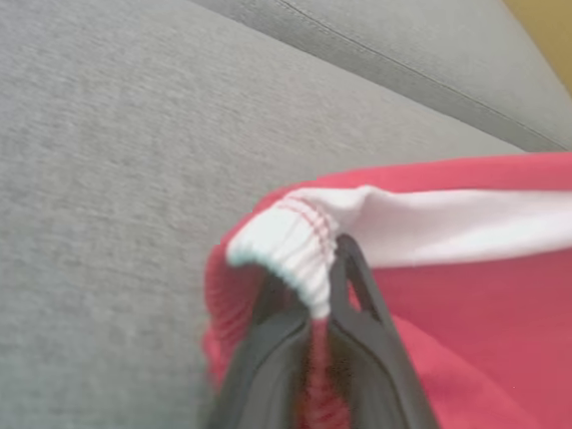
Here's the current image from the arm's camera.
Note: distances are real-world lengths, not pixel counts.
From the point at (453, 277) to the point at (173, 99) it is 4.7 inches.
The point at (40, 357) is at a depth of 4.2 inches.
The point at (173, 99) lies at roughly 7.3 inches from the camera.
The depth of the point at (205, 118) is 7.4 inches.
